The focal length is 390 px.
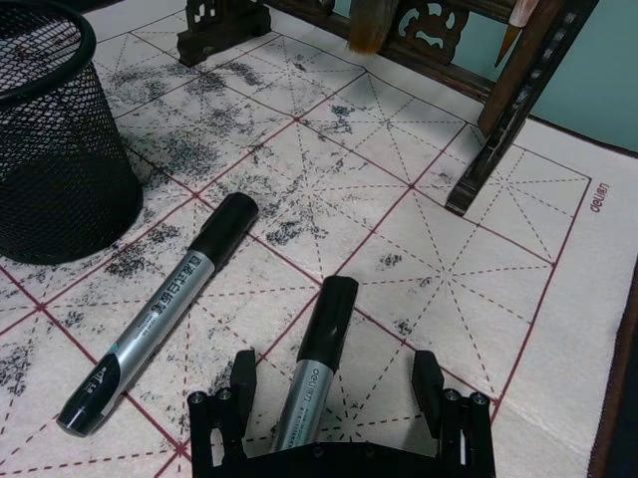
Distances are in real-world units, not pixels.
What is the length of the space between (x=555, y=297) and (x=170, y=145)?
0.838ft

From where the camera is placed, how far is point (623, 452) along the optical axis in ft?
0.548

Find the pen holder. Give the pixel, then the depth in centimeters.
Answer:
(55, 148), 16.1 centimeters

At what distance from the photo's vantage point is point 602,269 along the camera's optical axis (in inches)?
9.11

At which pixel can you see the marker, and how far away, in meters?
(316, 343), 0.174 meters

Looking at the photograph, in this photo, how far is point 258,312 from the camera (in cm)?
19.7

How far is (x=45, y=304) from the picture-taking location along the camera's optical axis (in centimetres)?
18.9

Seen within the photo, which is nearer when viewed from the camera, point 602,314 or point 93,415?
point 93,415

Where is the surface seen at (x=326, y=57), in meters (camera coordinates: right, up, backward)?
(0.009, 0.164, -0.351)

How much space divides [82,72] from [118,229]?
0.084m

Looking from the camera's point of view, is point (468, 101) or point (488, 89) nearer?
point (488, 89)

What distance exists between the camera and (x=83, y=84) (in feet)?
0.532

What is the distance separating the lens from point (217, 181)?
9.77 inches

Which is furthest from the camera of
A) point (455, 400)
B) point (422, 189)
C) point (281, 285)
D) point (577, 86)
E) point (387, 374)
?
point (577, 86)

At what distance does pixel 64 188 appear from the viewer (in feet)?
0.575

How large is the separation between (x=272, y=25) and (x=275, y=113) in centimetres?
14.4

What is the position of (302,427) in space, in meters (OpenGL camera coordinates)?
(-0.006, -0.075, -0.154)

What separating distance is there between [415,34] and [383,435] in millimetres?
233

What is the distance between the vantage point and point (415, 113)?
31.4 centimetres
